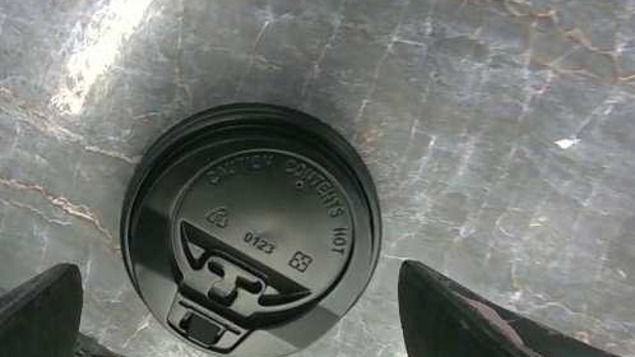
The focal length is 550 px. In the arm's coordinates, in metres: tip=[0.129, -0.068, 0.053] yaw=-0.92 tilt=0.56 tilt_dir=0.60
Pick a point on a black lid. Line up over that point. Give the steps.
Black lid: at (251, 213)
Where the gripper would land: (233, 239)
Gap right in the image: about 0.006 m
Gap up in the image: about 0.009 m
Image right, in the arm's axes = (cos(yaw), sin(yaw)) = (cos(-0.92), sin(-0.92)) = (0.606, -0.796)
Image up, in the arm's axes = (-sin(yaw), cos(yaw)) = (0.796, 0.606)
Move = gap right * image right + gap up * image up = 0.006 * (0.606, -0.796) + 0.009 * (0.796, 0.606) = (0.011, 0.001) m
Target = tip + move = (0.129, -0.068) + (0.011, 0.001) = (0.140, -0.067) m
Distance to move = sqrt(0.011^2 + 0.001^2) = 0.011 m
Lined up already (within 0.02 m)? 0.011 < 0.02, so yes
